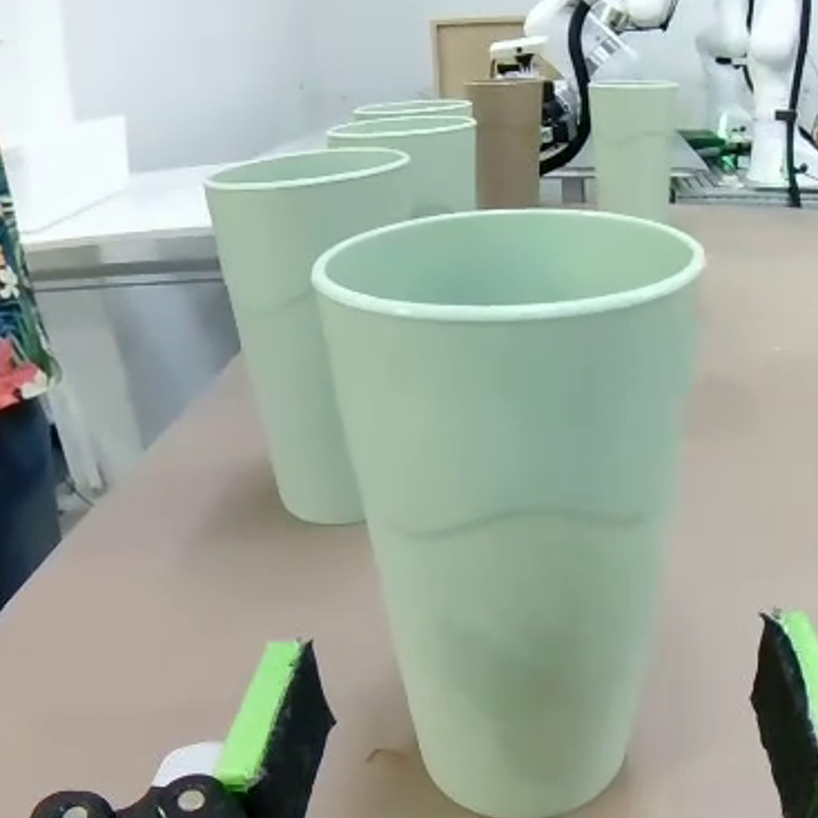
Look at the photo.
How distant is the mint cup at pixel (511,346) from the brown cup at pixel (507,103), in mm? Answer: about 732 mm
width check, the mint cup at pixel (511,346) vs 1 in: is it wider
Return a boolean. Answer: true
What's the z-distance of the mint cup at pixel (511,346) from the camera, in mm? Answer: about 148 mm
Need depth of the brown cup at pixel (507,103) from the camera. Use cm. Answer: about 81.0 cm
